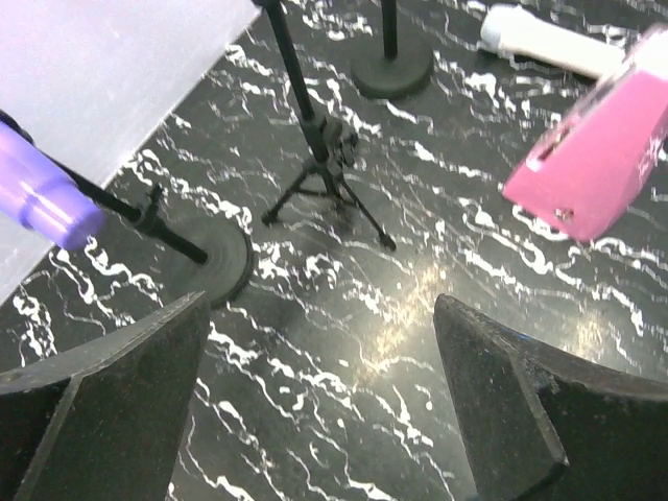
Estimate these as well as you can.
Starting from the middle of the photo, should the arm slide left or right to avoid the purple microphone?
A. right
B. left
A

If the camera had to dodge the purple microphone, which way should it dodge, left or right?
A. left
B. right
B

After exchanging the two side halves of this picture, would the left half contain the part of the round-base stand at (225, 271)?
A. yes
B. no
B

